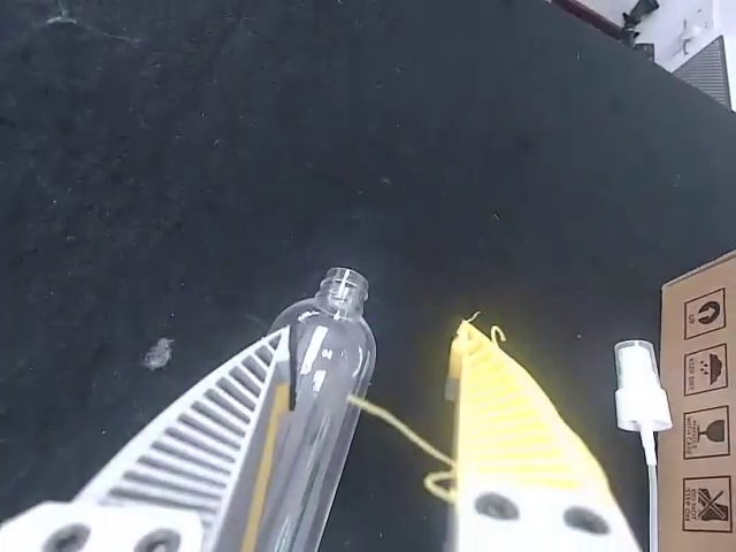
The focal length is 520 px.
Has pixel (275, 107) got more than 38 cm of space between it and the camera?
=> No
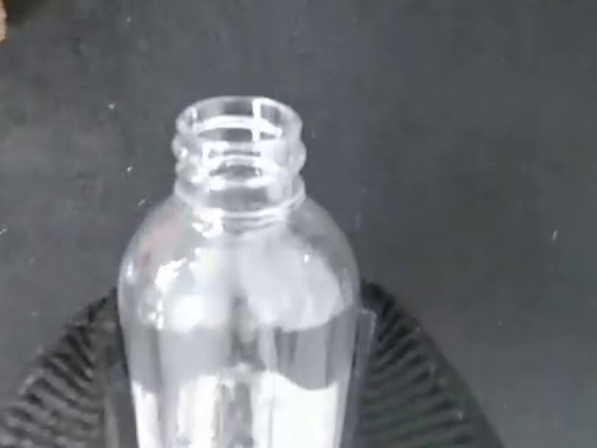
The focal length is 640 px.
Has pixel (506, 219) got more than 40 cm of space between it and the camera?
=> No
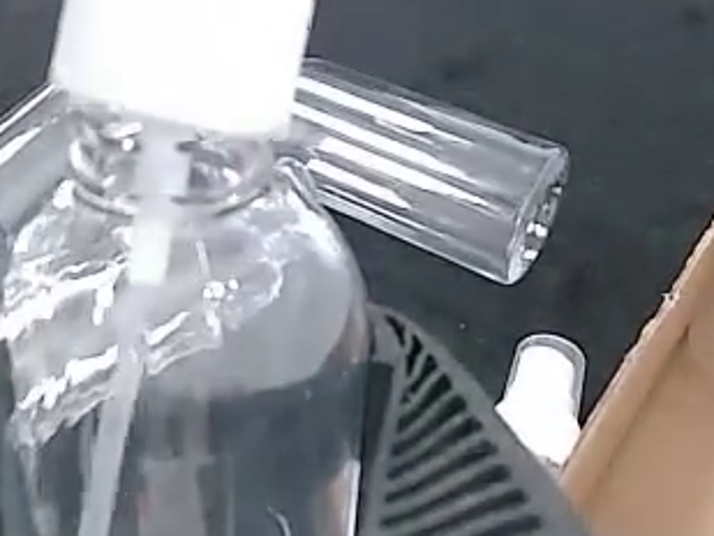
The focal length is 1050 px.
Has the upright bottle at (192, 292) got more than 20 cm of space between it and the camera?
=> No
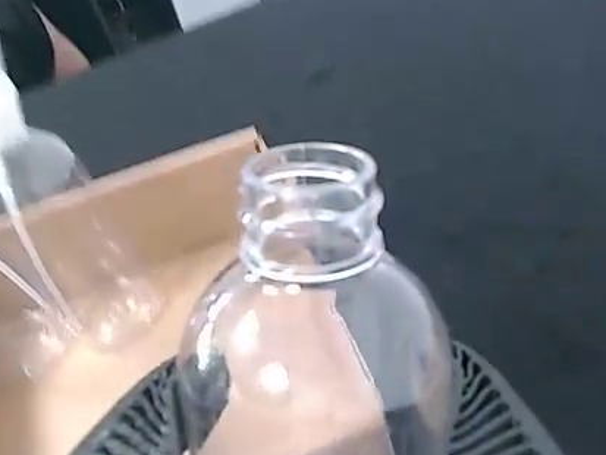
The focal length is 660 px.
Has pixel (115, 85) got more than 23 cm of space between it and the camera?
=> Yes
